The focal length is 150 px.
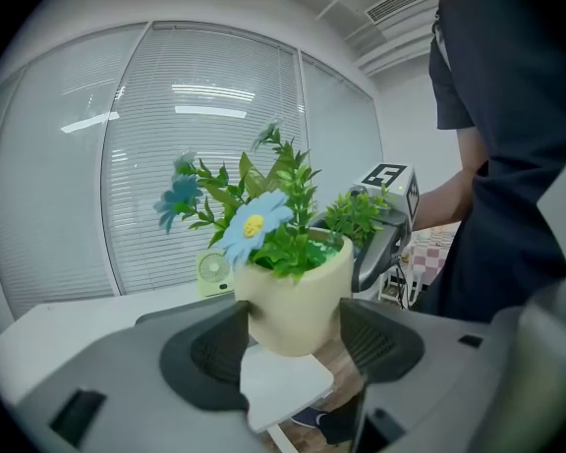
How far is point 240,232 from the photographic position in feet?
0.26

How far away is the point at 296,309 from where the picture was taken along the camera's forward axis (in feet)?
0.26

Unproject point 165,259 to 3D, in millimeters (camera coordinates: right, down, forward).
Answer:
(-504, 139, 537)

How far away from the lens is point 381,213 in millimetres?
159

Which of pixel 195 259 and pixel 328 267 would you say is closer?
pixel 328 267

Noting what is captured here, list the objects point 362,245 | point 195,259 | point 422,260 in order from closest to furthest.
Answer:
1. point 362,245
2. point 195,259
3. point 422,260

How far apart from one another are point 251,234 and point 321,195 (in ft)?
2.72

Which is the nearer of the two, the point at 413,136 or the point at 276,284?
the point at 276,284

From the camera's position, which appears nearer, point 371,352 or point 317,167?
point 371,352

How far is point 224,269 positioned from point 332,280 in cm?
51.1

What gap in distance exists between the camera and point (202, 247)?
1.962ft

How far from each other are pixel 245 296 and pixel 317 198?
31.41 inches

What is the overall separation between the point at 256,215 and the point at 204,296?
50.9cm

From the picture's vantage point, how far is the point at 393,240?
131mm

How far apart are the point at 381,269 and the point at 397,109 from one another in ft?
5.82

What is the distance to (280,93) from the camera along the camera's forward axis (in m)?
0.69

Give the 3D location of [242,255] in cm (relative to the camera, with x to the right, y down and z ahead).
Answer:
(-2.0, 1.4, 6.9)

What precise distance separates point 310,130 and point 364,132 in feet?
2.10

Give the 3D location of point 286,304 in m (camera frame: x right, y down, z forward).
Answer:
(0.002, 0.045, 0.079)

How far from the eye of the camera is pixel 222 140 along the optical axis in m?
0.59

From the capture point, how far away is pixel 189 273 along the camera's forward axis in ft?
1.88

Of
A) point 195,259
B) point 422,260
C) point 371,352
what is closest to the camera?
point 371,352

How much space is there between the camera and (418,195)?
0.523 ft
